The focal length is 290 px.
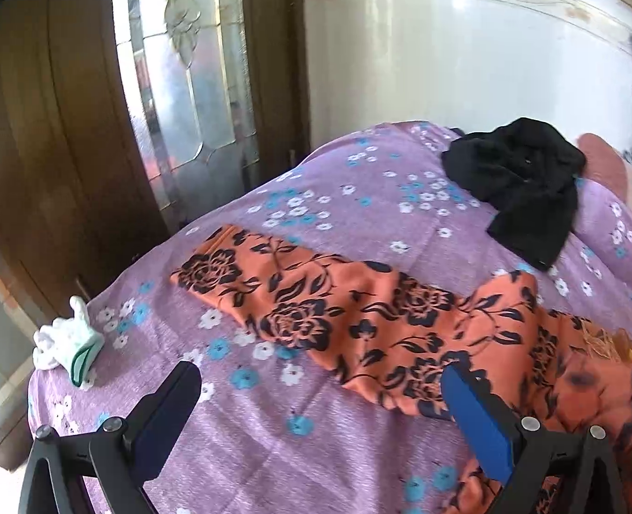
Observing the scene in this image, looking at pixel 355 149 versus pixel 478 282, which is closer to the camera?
pixel 478 282

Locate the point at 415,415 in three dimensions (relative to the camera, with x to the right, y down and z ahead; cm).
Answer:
(7.7, 12.1, 18.5)

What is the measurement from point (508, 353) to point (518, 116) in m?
0.73

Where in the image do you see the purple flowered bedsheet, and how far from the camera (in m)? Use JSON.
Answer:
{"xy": [274, 449], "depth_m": 0.170}

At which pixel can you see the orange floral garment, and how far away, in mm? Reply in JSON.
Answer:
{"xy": [394, 329], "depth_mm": 244}

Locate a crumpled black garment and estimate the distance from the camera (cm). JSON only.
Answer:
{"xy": [519, 186], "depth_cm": 34.5}

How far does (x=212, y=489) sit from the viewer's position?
0.463ft

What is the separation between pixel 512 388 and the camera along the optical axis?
14.3 cm

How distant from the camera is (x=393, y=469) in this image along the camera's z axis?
0.15 meters

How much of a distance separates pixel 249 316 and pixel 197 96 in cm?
65.5

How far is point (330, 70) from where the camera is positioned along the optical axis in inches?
34.84

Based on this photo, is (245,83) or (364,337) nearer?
(364,337)

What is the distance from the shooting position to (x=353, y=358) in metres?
0.22

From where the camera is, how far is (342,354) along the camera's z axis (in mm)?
226

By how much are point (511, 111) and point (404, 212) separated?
55.5cm

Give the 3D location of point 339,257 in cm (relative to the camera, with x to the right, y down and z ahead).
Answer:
(2.7, 0.1, 32.4)

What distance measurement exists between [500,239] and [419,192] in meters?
0.16

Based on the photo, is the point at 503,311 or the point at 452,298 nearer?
the point at 503,311

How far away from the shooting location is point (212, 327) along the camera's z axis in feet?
0.86

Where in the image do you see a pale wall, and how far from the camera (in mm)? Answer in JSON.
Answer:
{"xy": [459, 57], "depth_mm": 579}

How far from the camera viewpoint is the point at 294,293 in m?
0.28
